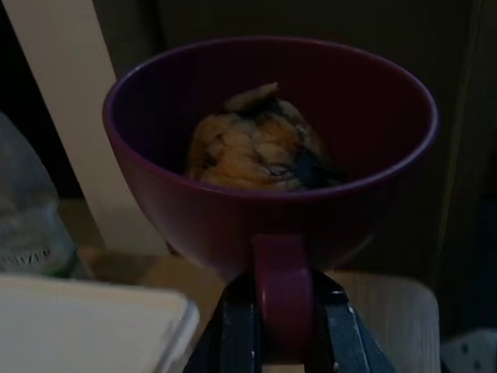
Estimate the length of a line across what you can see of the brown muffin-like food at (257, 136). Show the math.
Real size ≈ 4.6 cm
Endpoints: (193, 136), (318, 136)
Apparent size = 318 − 193 = 125 px
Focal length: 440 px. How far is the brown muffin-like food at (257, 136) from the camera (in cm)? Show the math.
Distance from the camera = focal length × real size ÷ apparent size = 440 × 4.6 ÷ 125 = 16.2 cm
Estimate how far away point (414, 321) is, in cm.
31.9
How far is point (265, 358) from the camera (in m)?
0.089
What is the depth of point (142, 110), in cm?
15.4
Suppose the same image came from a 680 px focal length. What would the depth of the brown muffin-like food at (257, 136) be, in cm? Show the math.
Distance from the camera = focal length × real size ÷ apparent size = 680 × 4.6 ÷ 125 = 25.0 cm
